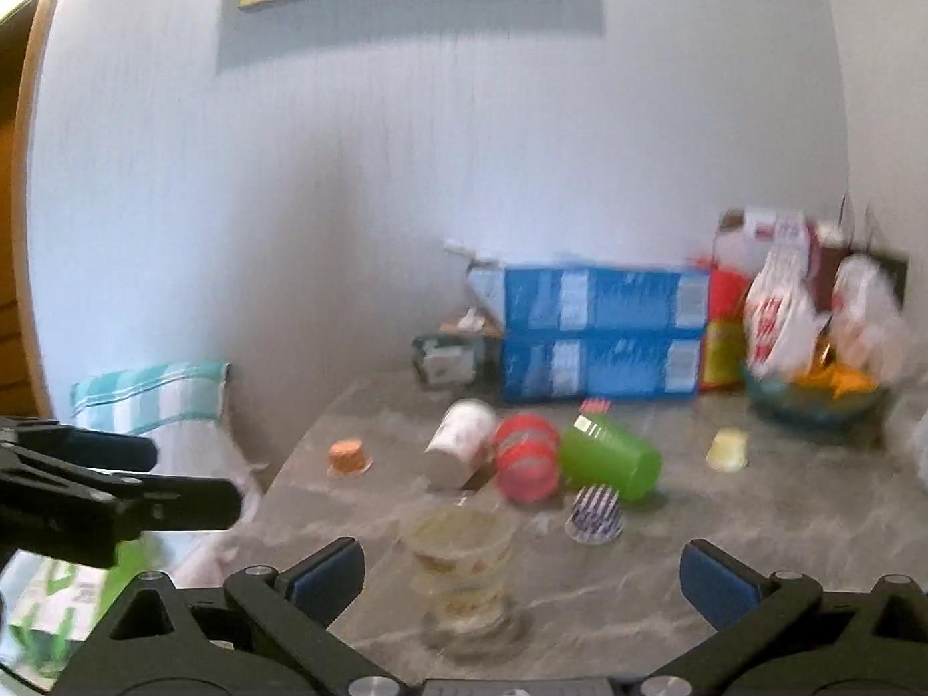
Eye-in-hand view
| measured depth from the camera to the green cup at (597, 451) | 46.8 cm |
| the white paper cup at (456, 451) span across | 6.1 cm |
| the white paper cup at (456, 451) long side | 10.7 cm |
